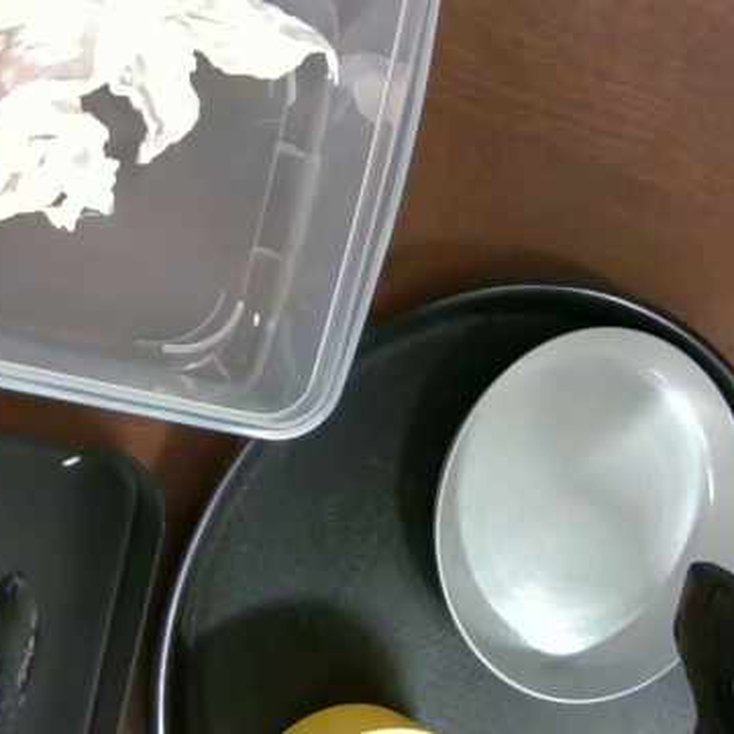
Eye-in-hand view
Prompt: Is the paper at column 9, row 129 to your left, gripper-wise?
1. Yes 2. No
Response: 1

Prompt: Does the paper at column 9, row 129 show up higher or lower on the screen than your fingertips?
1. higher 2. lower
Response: 1

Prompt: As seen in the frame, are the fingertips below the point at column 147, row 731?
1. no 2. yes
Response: 1

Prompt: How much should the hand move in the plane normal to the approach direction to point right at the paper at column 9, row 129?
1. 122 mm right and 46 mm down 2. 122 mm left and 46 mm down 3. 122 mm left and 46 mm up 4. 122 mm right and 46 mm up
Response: 3

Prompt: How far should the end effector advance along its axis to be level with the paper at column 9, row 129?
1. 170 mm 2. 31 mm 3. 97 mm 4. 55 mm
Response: 1

